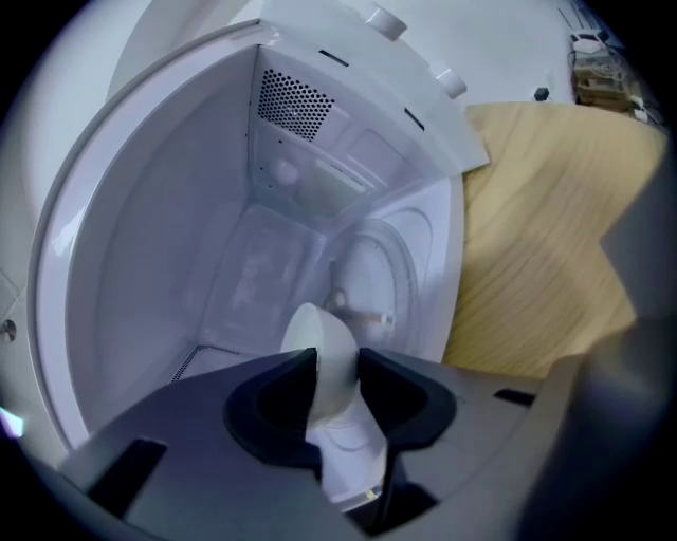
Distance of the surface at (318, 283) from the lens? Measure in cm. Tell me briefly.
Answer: The camera sees the surface at (318, 283) at a depth of 29.0cm.
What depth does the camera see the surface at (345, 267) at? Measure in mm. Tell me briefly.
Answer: Along the camera's viewing axis, the surface at (345, 267) is 229mm out.
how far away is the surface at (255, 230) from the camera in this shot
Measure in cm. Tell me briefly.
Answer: The range from the camera to the surface at (255, 230) is 28.5cm.
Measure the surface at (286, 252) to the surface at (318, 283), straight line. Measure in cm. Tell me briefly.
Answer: A string stretched from the surface at (286, 252) to the surface at (318, 283) would measure 10.0cm.
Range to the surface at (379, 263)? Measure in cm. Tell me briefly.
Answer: The depth of the surface at (379, 263) is 16.5cm.
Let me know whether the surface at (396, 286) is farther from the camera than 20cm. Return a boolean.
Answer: False
